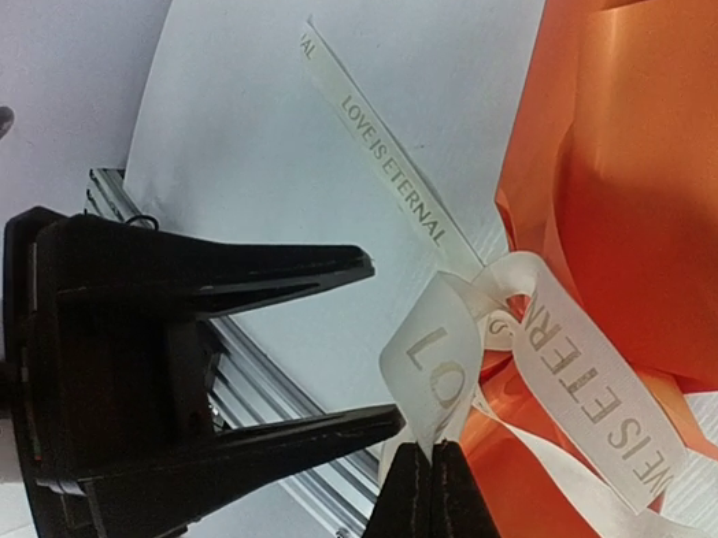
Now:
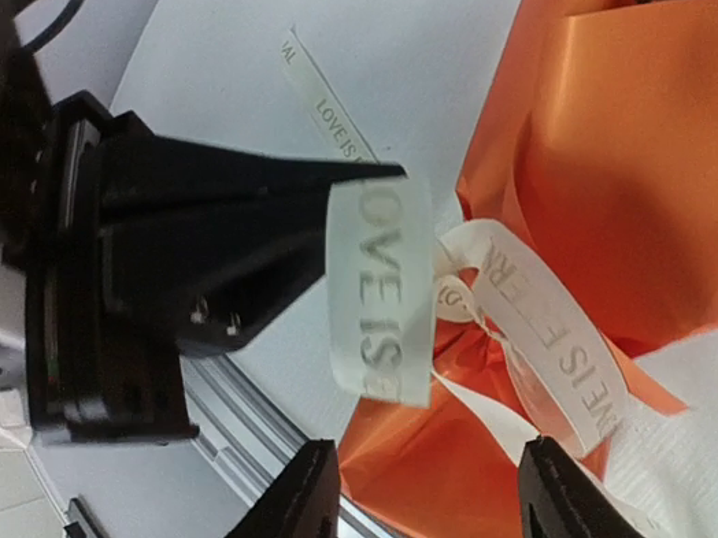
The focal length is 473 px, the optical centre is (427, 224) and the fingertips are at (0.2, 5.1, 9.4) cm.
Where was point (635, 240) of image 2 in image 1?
[696, 273]
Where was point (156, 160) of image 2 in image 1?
[117, 255]
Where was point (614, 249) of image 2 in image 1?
[672, 284]
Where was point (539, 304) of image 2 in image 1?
[585, 372]
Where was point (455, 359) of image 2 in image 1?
[504, 387]
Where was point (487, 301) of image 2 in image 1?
[525, 365]
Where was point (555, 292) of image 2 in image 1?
[604, 356]
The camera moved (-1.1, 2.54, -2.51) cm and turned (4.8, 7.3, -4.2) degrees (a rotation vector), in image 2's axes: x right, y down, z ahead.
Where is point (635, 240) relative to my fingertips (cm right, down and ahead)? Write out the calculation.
In image 1: (696, 273)
Lens distortion: significant, but it mostly cancels in the depth
With the camera's turn undone = (696, 273) rotated by (-4.8, -7.3, 4.2) degrees = (619, 326)
Parallax in y = 326 - 240 = 86 px
Pixels from centre = 326 - 224 = 102 px
Depth = (focal length × move down - pixels from centre × move ahead) / parallax = (473 × 2.54 - 102 × (-2.51)) / 86 = (1201.42 - (-256.02)) / 86 = 1457.44 / 86 = 16.9 cm
Right of the camera ≈ 8.0 cm
Down from the camera ≈ 0.6 cm
Offset = (right, down, depth) - fingertips = (8.0, 0.6, 16.9) - (0.2, 5.1, 9.4) = (7.8, -4.5, 7.5) cm
Would the fingertips close on that exact spot? no
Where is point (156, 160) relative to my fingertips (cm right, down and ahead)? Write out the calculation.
In image 1: (117, 255)
Lens distortion: too large to triangulate
Depth ≈ 10.3 cm
Right of the camera ≈ -6.7 cm
Down from the camera ≈ -1.6 cm
Offset = (right, down, depth) - fingertips = (-6.7, -1.6, 10.3) - (0.2, 5.1, 9.4) = (-6.9, -6.7, 0.9) cm
Would the fingertips close on that exact spot? no
